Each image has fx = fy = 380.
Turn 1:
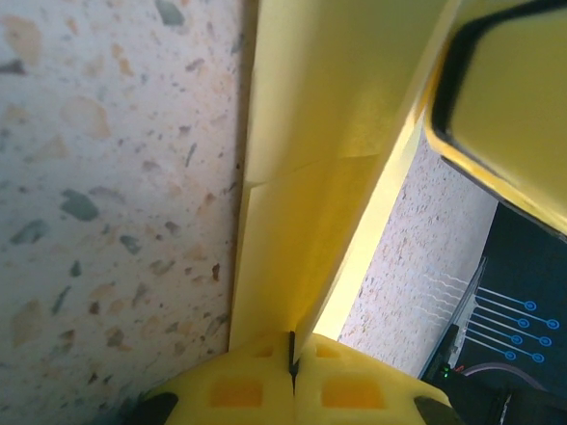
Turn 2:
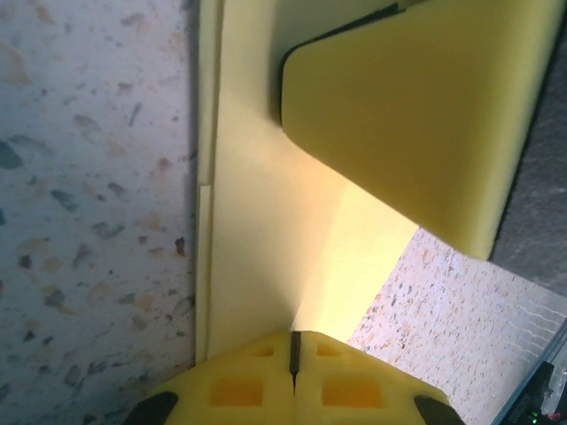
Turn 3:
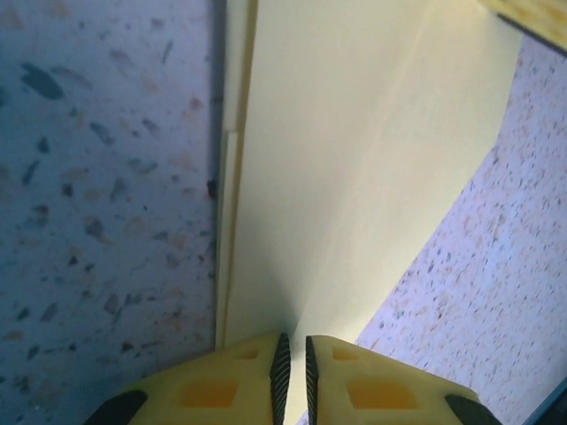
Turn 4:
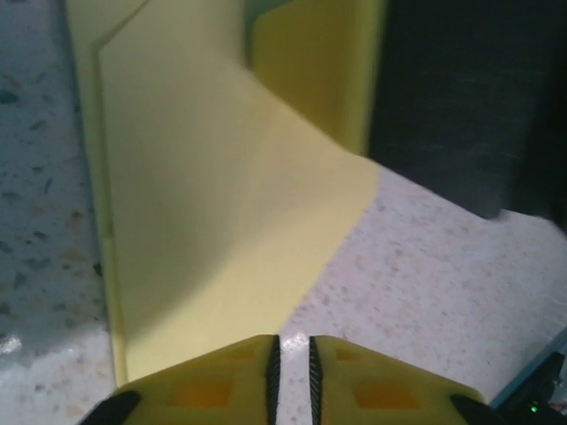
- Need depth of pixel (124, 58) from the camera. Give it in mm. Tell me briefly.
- Pixel (124, 58) lies at roughly 82 mm from the camera.
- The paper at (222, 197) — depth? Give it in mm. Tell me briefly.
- The distance between the lens and the paper at (222, 197) is 107 mm.
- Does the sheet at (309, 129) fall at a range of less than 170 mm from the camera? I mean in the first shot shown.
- Yes
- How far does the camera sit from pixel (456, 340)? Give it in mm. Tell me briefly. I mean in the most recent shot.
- Pixel (456, 340) has a depth from the camera of 240 mm.
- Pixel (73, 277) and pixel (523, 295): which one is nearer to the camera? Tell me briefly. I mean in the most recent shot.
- Comparing pixel (73, 277) with pixel (523, 295), the nearer to the camera is pixel (73, 277).
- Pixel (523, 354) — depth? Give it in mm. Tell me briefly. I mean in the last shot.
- The estimated depth of pixel (523, 354) from the camera is 346 mm.
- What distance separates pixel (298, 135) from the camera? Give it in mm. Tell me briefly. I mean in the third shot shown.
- The depth of pixel (298, 135) is 75 mm.
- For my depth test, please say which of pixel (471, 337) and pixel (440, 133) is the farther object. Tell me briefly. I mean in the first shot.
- Measured from the camera, the farther of pixel (471, 337) and pixel (440, 133) is pixel (471, 337).
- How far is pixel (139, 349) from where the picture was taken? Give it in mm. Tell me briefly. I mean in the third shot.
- The distance from the camera to pixel (139, 349) is 70 mm.
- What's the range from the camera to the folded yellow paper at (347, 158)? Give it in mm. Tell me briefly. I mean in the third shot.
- The folded yellow paper at (347, 158) has a depth from the camera of 85 mm.
